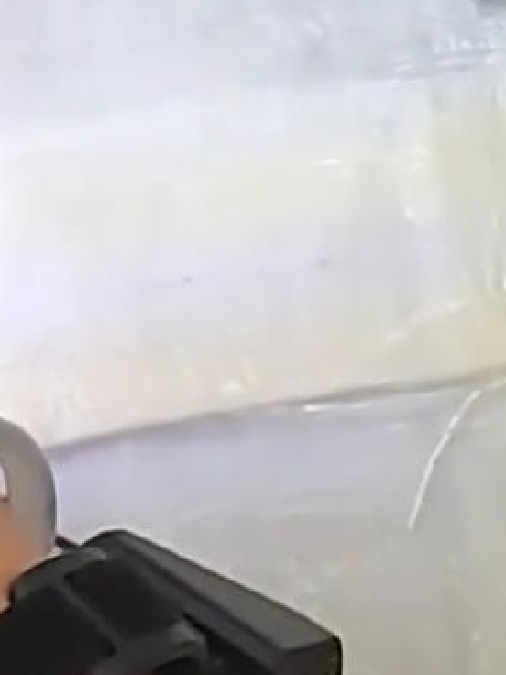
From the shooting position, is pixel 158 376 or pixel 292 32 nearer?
pixel 158 376

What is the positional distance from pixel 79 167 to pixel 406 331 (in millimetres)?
188

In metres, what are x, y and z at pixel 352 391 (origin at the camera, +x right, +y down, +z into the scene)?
(0.046, 0.024, 0.531)

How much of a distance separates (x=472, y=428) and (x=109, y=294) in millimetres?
183

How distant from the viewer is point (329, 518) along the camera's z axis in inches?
20.35

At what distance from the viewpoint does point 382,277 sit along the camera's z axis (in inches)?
21.51

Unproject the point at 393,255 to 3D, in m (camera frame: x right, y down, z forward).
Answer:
(0.068, -0.039, 0.550)

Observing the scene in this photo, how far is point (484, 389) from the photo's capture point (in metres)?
0.524

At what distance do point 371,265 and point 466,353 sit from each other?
6.3cm

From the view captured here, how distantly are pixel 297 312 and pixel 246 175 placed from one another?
79 mm

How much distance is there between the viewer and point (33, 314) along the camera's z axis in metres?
0.558

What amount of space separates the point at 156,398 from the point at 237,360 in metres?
0.041

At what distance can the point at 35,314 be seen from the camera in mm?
557

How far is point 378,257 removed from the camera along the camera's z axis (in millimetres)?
551

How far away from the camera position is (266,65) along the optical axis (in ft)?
1.962

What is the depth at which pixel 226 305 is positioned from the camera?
553 millimetres

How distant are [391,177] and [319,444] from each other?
0.458 ft

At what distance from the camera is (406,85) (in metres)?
0.589

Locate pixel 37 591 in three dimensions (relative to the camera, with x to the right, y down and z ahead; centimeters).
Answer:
(-4.5, 5.3, 25.3)
